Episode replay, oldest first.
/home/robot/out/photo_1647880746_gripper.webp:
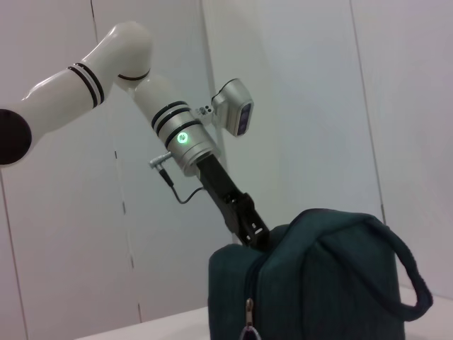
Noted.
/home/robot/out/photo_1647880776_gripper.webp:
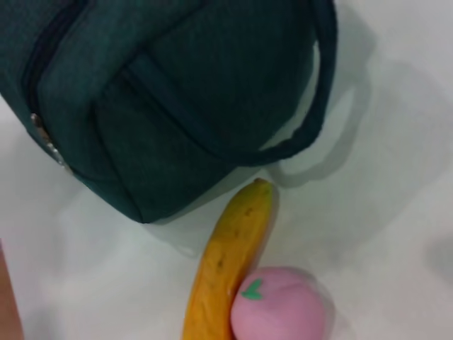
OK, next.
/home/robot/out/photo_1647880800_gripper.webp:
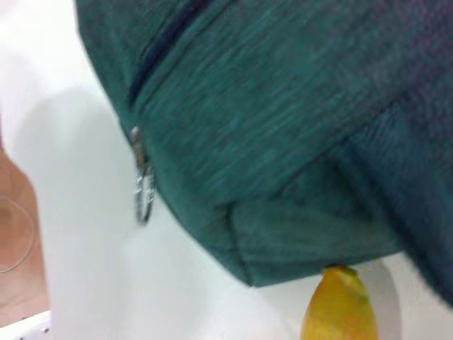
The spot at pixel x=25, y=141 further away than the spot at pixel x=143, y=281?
Yes
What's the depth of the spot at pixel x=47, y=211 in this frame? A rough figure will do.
320mm
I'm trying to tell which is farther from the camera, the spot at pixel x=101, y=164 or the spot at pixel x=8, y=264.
The spot at pixel x=8, y=264
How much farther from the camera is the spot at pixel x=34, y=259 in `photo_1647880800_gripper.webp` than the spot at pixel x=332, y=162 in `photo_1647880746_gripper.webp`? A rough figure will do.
461mm
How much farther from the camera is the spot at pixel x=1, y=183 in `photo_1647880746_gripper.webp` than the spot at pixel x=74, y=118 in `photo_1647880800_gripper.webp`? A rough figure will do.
1148mm
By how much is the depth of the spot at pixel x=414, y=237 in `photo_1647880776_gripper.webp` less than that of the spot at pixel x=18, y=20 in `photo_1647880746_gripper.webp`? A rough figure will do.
1139mm
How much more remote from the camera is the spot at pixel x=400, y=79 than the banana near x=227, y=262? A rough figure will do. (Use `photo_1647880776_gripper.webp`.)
78mm
